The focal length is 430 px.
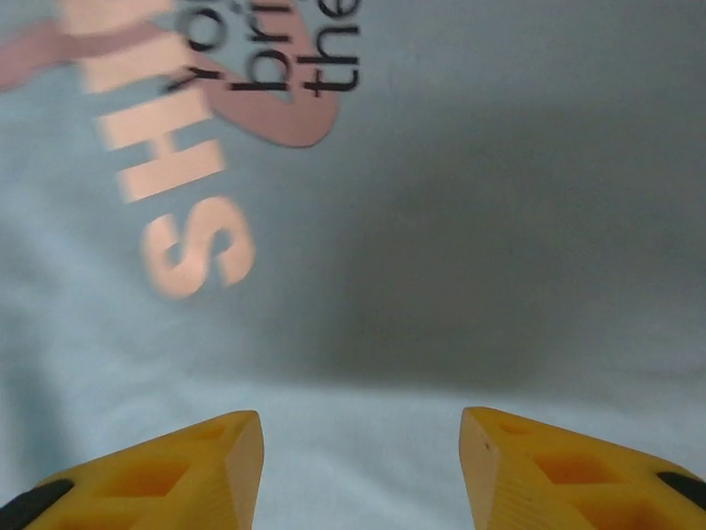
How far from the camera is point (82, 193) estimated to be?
0.134m

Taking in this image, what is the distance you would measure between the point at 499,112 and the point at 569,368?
8.1cm

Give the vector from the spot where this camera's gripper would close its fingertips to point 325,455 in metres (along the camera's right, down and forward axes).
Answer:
(-0.011, 0.024, 0.041)

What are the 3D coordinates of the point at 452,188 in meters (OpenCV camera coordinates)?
(0.029, -0.023, 0.130)

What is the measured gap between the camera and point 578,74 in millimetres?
128

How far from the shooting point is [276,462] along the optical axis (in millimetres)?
135

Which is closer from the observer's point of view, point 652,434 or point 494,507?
point 494,507

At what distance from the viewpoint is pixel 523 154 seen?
129 millimetres

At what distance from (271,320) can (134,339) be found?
0.146 ft

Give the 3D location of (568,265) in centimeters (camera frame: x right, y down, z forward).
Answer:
(6.5, 0.0, 13.0)

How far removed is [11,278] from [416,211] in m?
0.130

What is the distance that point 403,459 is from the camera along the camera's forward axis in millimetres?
134

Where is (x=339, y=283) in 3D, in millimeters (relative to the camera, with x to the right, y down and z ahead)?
(-5, 6, 132)

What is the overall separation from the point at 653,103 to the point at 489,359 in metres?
0.091

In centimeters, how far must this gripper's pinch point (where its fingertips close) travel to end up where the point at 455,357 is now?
4.9

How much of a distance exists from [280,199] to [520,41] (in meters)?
0.086

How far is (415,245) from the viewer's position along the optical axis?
13.1cm

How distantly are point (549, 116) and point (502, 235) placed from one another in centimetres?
3.8

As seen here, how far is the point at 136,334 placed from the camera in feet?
0.443

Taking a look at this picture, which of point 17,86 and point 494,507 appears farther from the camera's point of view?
point 17,86

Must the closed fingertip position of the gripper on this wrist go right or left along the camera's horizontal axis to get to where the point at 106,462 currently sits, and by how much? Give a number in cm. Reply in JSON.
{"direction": "left", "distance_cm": 4.1}

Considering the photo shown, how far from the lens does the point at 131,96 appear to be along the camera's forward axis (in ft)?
0.433

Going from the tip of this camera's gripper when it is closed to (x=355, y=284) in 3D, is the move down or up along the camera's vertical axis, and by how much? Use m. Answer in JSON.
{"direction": "up", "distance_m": 0.030}

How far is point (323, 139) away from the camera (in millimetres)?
131
